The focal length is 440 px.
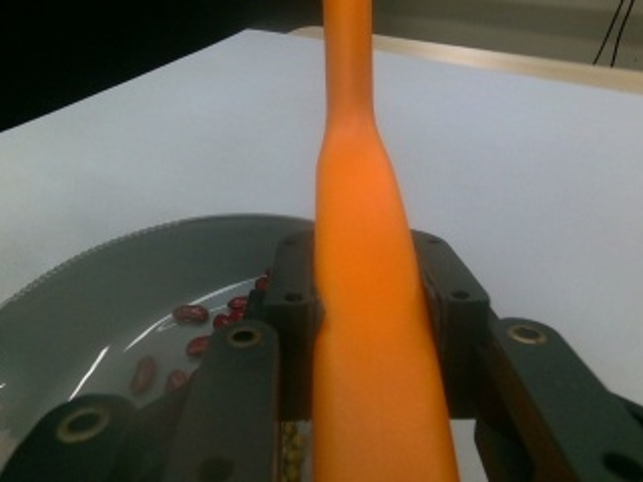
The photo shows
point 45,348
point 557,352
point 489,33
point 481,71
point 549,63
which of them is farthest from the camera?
point 489,33

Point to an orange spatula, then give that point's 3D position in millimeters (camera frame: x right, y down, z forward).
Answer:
(360, 332), at (7, 17, 81)

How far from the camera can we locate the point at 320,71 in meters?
0.398

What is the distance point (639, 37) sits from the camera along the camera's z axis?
1120mm

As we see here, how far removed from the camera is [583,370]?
2.47 inches

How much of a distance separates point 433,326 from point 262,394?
0.125ft

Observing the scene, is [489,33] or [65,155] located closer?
[65,155]

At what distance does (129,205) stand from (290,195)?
0.099 m

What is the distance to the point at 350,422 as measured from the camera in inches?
2.71

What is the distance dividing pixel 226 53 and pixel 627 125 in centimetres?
37.2

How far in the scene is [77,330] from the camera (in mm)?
173

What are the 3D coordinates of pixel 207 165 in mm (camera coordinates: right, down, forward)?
(-76, -50, 290)

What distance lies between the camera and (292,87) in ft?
1.232

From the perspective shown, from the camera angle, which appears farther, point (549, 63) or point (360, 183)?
point (549, 63)

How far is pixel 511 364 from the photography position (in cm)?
6.5

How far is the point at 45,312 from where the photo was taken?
166mm

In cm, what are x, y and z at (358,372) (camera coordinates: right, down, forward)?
(0.6, 2.3, 7.5)

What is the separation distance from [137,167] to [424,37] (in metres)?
1.330
